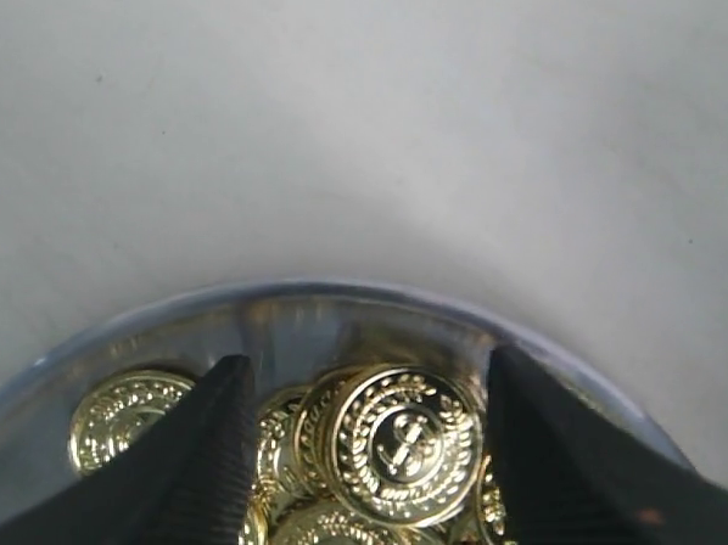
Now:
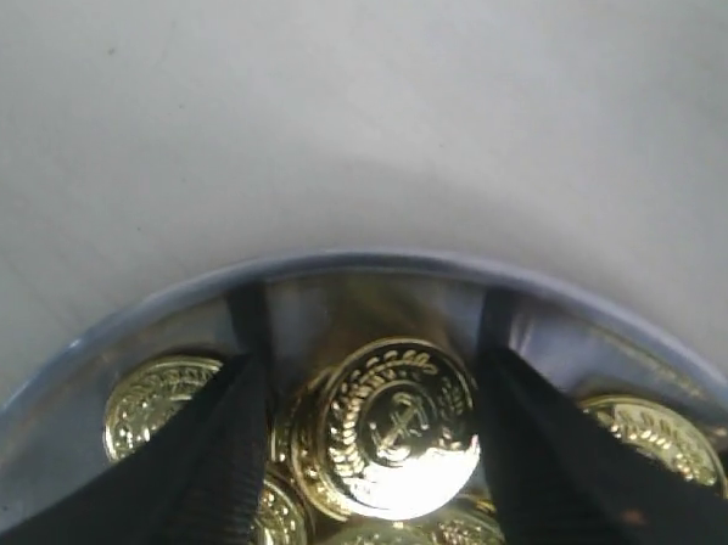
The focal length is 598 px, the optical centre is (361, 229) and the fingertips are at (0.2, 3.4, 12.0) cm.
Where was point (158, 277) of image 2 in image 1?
[133, 294]
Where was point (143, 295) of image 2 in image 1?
[119, 310]
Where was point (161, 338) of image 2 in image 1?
[132, 351]
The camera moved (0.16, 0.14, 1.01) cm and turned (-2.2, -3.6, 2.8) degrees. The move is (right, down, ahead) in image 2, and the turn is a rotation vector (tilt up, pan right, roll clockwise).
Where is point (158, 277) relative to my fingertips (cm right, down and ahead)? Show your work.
Same point in image 1: (133, 294)
Lens distortion: small
With the camera's turn undone = (133, 294) rotated by (2.2, 3.6, -2.8) degrees = (179, 280)
Parallax in x = 179 - 158 = 21 px
Pixels from centre = 179 - 361 = -182 px
Depth = (focal length · move right - pixels from centre · move ahead) / parallax = (598 · 0.16 - (-182) · 1.01) / 21 = (95.68 - (-183.82)) / 21 = 279.5 / 21 = 13.3 cm
Right of the camera = (x - centre x) · depth / focal length = (158 - 361) · 13.3 / 598 = -4.5 cm
Down from the camera = (y - centre y) · depth / focal length = (277 - 229) · 13.3 / 598 = 1.1 cm
Offset = (right, down, depth) - fingertips = (-4.5, 1.1, 13.3) - (0.2, 3.4, 12.0) = (-4.7, -2.3, 1.3) cm
Between the fingers? no
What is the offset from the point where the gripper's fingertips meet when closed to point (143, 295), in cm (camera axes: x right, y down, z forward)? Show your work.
Same point in image 1: (119, 310)
Lens distortion: small, but the parallax is too slight for a reliable depth
Depth by eye ≈ 12.9 cm
Right of the camera = (x - centre x) · depth / focal length = (143 - 361) · 12.9 / 598 = -4.7 cm
Down from the camera = (y - centre y) · depth / focal length = (295 - 229) · 12.9 / 598 = 1.4 cm
Offset = (right, down, depth) - fingertips = (-4.7, 1.4, 12.9) - (0.2, 3.4, 12.0) = (-4.9, -2.0, 0.9) cm
Between the fingers? no
